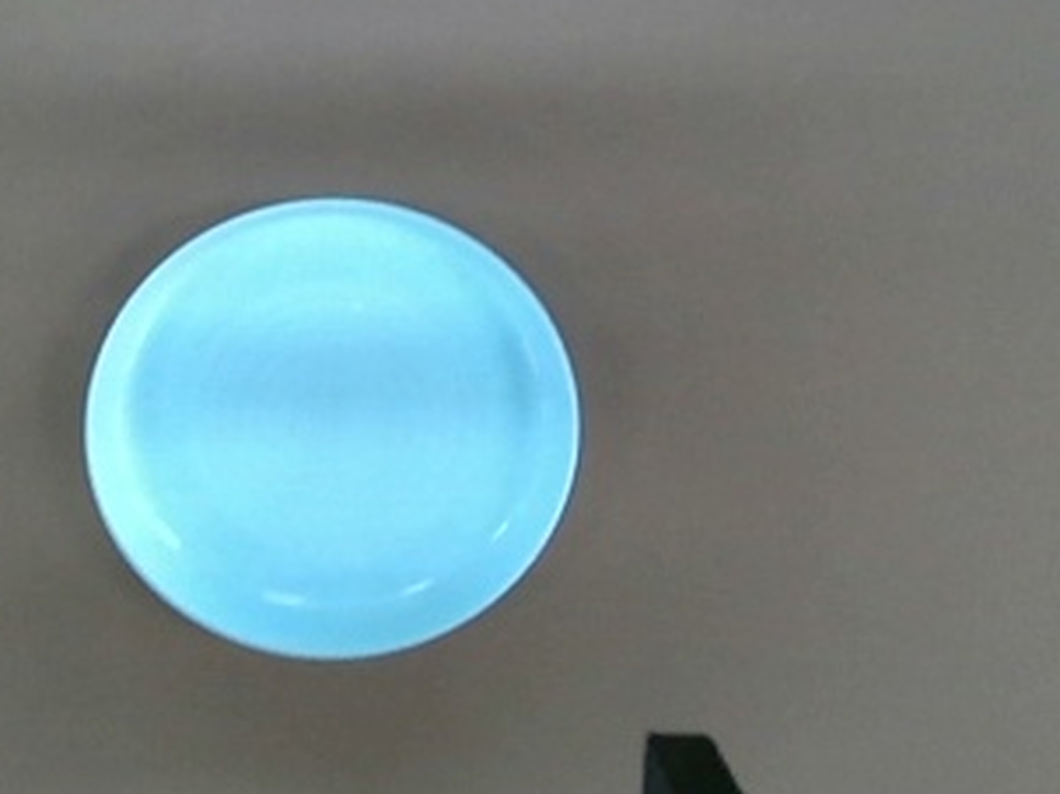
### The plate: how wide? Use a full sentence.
The true width of the plate is 18.8 cm.

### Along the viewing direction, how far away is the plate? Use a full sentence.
Relative to the camera, the plate sits at a depth of 52.1 cm.

